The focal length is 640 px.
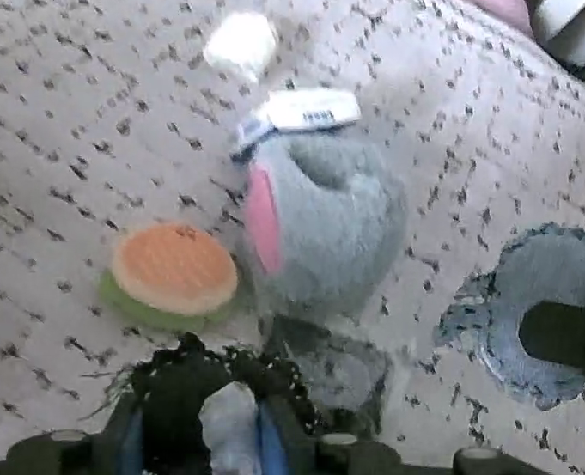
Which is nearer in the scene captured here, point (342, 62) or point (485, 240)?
point (485, 240)

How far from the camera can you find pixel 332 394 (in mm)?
263

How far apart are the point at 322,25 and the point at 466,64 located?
129 millimetres

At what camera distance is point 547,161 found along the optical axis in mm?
466

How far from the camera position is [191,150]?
36.5 cm

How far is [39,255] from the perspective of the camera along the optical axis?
0.970 feet

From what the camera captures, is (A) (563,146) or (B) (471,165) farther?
(A) (563,146)

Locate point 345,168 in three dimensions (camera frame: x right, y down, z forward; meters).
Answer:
(0.026, -0.033, 0.307)

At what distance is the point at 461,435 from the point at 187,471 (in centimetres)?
21.0

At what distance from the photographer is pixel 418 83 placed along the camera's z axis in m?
0.477

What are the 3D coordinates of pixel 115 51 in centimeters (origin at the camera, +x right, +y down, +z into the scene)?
(-11.3, -12.3, 39.5)

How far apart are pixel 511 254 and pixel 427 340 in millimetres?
126

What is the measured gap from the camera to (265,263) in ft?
0.980

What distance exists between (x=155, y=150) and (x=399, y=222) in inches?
5.77

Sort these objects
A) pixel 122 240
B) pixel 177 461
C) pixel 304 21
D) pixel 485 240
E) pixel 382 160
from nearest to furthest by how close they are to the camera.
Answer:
pixel 177 461
pixel 122 240
pixel 382 160
pixel 485 240
pixel 304 21

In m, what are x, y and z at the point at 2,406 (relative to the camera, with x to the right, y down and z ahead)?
(-0.122, 0.072, 0.246)

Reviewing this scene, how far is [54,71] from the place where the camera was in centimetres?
36.6

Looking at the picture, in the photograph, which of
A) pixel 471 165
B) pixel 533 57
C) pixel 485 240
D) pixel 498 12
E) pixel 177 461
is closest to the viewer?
pixel 177 461

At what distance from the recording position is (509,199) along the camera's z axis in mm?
424

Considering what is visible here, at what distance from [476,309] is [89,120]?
9.68 inches

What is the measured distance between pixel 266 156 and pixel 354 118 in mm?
64

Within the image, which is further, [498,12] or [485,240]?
[498,12]

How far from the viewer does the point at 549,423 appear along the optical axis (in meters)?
0.324
